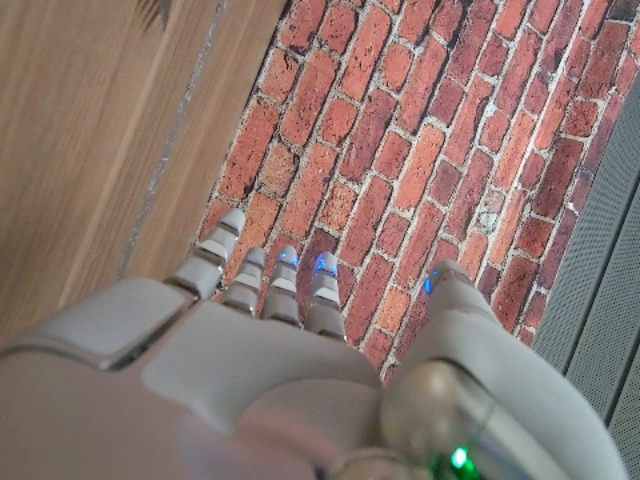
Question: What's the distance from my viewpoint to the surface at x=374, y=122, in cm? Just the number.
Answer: 62.7

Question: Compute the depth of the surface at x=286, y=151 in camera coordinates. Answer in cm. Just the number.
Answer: 59.2

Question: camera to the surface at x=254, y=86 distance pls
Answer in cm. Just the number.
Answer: 58.0

